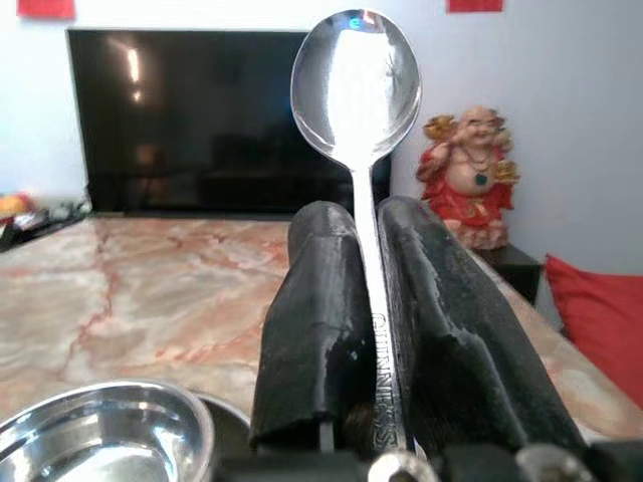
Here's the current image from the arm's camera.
From the viewpoint of this photo, the shiny steel spoon seen at (x=355, y=89) is one hundred twenty-one millimetres away.
The z-distance from the camera to point (x=359, y=113) is one hundred twenty millimetres.
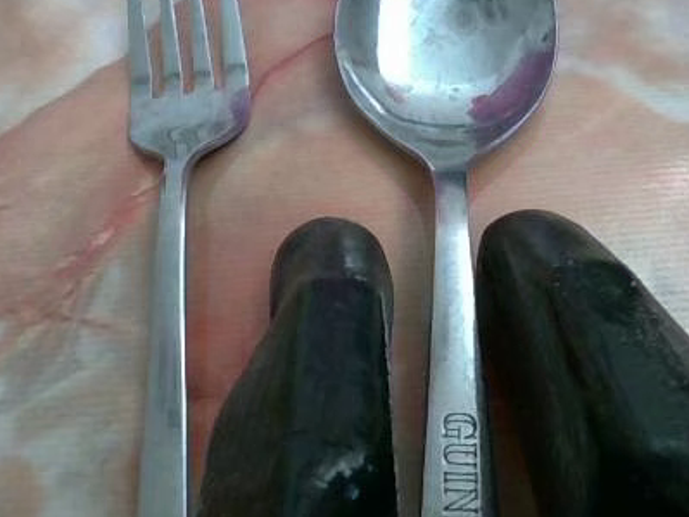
From the viewpoint of this photo, point (x=292, y=144) is one hundred twenty-six millimetres away.
The z-distance from the camera to point (x=201, y=391) is ninety-eight millimetres.
